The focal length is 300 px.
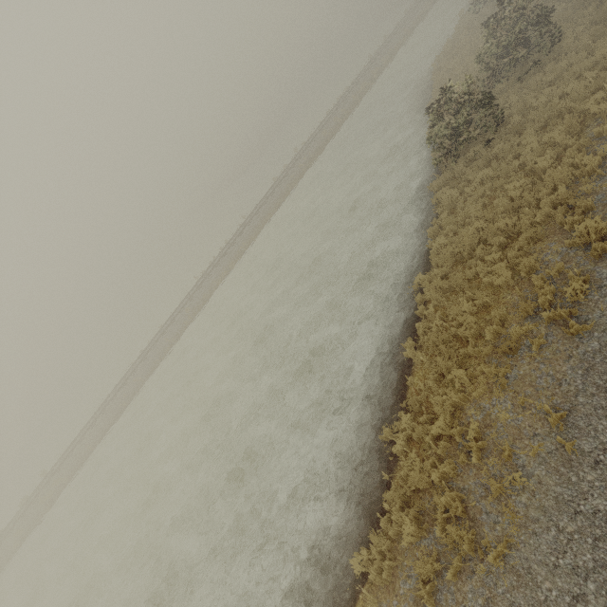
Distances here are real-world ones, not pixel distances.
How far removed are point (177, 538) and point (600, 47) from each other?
1054 inches

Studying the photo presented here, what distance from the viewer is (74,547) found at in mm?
19141

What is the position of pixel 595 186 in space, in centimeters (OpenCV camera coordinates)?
(842, -338, 876)

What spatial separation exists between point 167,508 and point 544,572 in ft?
50.5

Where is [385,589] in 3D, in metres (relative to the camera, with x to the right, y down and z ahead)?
(1.84, 6.40, 6.79)

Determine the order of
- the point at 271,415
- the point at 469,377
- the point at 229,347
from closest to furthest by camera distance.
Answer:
the point at 469,377 < the point at 271,415 < the point at 229,347

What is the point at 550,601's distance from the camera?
16.8 ft

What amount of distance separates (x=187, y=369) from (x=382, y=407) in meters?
18.2

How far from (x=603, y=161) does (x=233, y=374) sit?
1808 cm

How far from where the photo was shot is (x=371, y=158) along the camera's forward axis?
22734 mm

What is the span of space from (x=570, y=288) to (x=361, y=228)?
1157 cm

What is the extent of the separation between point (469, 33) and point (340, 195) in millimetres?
16046

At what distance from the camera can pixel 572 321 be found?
23.0 feet

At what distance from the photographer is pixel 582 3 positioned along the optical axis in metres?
14.8

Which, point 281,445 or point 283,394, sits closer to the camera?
point 281,445

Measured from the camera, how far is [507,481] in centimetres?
611

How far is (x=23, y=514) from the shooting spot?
84.1ft

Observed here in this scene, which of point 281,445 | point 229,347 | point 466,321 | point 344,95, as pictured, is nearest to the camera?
point 466,321

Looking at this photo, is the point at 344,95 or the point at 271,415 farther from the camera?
the point at 344,95

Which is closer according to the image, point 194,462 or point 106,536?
point 194,462

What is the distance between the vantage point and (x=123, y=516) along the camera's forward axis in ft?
56.8

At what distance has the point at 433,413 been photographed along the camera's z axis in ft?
27.7
